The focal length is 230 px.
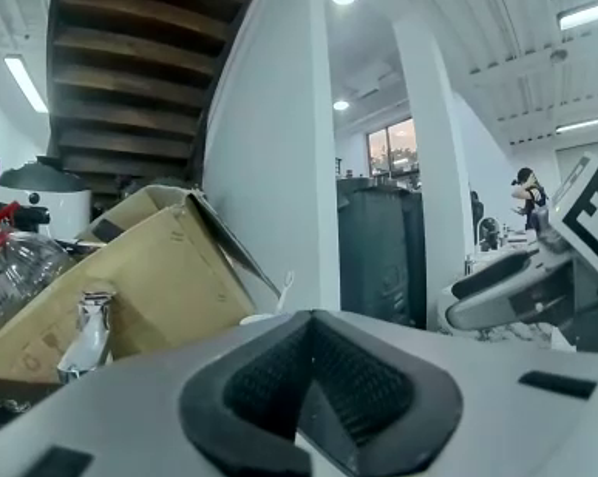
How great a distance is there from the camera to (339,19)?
110.18 inches

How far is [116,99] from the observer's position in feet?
4.377

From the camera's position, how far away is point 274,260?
106.8 cm

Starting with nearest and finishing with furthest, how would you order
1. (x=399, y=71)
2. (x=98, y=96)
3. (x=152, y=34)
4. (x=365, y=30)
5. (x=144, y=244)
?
(x=144, y=244) < (x=152, y=34) < (x=98, y=96) < (x=365, y=30) < (x=399, y=71)

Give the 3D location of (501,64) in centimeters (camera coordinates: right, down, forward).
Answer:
(233.9, -187.4, 163.3)

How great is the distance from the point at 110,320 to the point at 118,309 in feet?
0.102

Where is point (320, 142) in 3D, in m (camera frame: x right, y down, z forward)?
(0.079, -0.350, 0.801)

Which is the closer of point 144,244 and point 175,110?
point 144,244

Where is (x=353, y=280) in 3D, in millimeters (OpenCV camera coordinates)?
(244, 194, 1059)

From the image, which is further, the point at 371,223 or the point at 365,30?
the point at 365,30

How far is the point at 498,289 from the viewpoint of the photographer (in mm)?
161

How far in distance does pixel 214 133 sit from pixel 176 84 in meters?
0.571

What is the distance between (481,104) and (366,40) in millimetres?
2463

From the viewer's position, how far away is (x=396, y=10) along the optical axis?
1.079 meters

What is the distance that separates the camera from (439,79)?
3.517ft

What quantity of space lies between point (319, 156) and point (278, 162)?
0.268 meters

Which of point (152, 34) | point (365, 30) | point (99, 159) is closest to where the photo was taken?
point (152, 34)

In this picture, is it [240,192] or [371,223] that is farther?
[240,192]

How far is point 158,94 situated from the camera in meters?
1.372

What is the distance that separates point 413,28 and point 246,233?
1.819 metres

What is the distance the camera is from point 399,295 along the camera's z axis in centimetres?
114.0

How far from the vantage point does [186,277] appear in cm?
33.5

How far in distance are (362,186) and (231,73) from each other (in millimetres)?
1564
